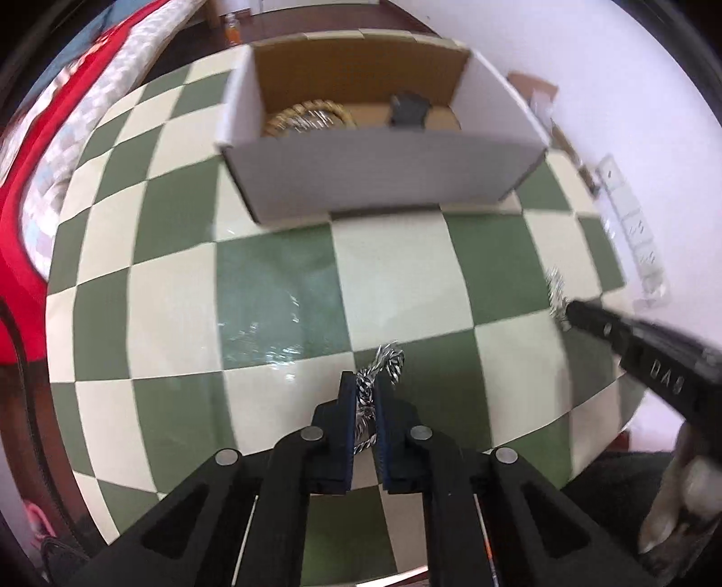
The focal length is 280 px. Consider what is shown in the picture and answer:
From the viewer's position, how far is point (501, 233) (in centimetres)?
17.5

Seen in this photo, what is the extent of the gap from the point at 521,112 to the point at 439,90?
0.10 metres

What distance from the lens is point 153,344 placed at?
0.14 m

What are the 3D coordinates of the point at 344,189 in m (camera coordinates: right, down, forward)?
(-0.010, -0.064, 0.143)

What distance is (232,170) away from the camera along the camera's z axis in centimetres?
10.7

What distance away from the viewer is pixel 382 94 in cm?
18.3

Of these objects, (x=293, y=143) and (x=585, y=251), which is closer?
(x=293, y=143)

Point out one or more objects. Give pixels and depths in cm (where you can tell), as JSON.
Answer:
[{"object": "gold-coloured chain", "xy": [307, 118]}, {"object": "thick silver curb chain", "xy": [384, 364]}, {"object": "red blanket", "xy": [18, 181]}, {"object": "open white cardboard box", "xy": [384, 172], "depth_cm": 13.3}]

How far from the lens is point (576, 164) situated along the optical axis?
1.707 ft

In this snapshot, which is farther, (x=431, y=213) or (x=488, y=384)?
(x=431, y=213)

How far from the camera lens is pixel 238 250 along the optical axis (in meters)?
0.15

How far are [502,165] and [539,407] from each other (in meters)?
0.16

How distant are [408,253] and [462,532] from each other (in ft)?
0.48

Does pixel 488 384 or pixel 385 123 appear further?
pixel 385 123

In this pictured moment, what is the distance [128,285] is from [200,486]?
0.537 ft

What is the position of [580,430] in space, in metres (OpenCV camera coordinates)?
(0.171, 0.097, 0.150)

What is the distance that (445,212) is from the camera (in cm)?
17.3

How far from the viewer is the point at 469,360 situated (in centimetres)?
15.3
